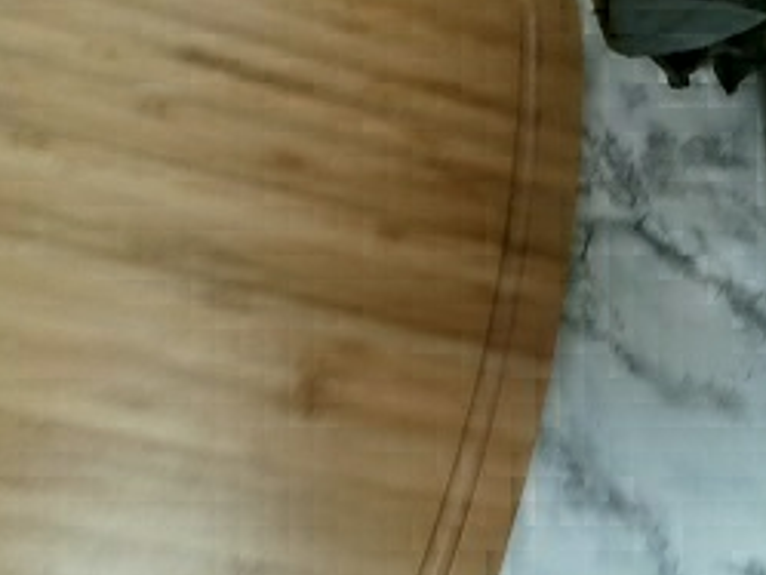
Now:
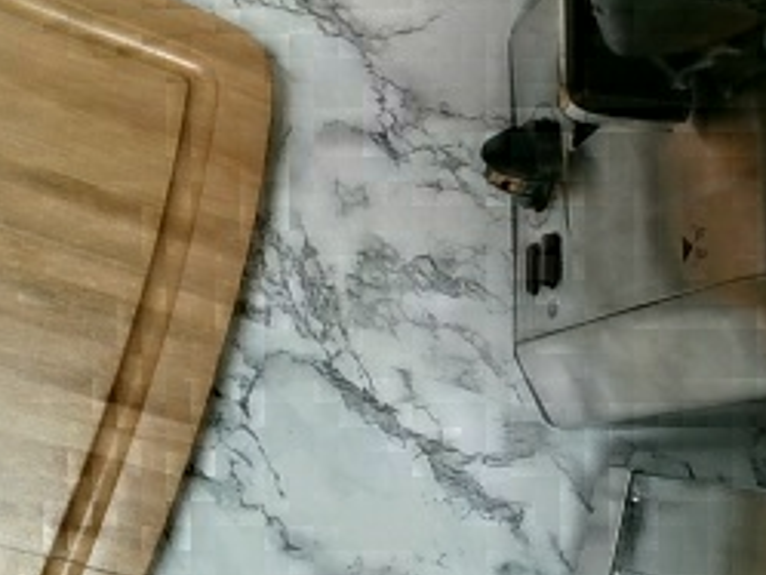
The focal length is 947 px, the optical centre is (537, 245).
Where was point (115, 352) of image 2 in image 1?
[501, 211]
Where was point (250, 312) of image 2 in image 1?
[579, 187]
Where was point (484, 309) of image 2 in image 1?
[747, 176]
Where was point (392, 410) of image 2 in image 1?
[691, 259]
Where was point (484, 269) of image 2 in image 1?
[743, 146]
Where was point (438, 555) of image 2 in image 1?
[746, 372]
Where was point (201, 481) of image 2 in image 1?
[564, 320]
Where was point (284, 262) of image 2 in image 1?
[594, 148]
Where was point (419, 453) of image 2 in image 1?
[718, 292]
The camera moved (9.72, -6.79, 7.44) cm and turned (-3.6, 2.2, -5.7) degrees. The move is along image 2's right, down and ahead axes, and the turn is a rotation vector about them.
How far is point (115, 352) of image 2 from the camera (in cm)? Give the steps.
In image 1: (501, 211)
Lens distortion: small
Corrected for the turn = (501, 211) rotated by (3.6, -2.2, 5.7) degrees = (471, 146)
Disparity in x = 471 - 115 = 356 px
Pixels from centre = 471 - 537 = -66 px
Depth = (focal length * move right - pixels from centre * move ahead) / disparity = (947 * 9.72 - (-66) * 7.44) / 356 = (9204.84 - (-491.04)) / 356 = 9695.88 / 356 = 27.2 cm
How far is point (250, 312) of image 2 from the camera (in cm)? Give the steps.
In image 1: (579, 187)
Lens distortion: small
Corrected for the turn = (579, 187) rotated by (3.6, -2.2, 5.7) degrees = (551, 130)
Disparity in x = 551 - 250 = 301 px
Pixels from centre = 551 - 537 = 14 px
Depth = (focal length * move right - pixels from centre * move ahead) / disparity = (947 * 9.72 - 14 * 7.44) / 301 = (9204.84 - 104.16) / 301 = 9100.68 / 301 = 30.2 cm
